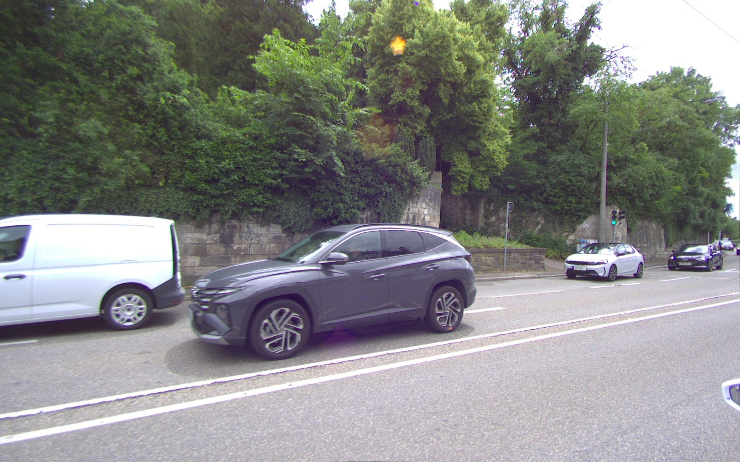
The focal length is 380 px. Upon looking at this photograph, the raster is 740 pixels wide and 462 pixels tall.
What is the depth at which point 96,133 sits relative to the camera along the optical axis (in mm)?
8986

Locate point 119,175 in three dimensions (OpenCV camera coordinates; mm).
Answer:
(-6038, -1342, 9042)

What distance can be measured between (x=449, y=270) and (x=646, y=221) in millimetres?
28528

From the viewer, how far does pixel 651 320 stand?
23.1 ft

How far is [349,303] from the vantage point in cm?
517

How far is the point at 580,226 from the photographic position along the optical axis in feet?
78.0

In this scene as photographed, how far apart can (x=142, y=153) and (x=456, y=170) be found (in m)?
13.9

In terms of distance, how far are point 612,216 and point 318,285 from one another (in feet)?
75.5

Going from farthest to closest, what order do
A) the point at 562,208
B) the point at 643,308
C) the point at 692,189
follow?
the point at 692,189 > the point at 562,208 > the point at 643,308

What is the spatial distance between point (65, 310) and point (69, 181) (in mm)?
4728

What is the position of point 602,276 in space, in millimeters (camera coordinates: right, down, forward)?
(9421, 1689, 15591)

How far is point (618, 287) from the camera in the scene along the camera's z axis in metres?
12.1

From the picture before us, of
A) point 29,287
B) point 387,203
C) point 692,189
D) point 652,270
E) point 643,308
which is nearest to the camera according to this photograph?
point 29,287

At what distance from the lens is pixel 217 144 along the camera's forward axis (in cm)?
1050

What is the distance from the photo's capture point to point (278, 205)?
38.0ft

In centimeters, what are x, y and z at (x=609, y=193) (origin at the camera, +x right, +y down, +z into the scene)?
(1491, -242, 2394)

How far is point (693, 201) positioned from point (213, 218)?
38.0m

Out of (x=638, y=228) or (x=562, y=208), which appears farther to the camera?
(x=638, y=228)

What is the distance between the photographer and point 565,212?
78.6 ft

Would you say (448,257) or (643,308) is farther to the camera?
(643,308)

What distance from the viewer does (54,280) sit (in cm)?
557

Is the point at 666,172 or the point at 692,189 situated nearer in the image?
the point at 666,172

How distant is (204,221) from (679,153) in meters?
35.8
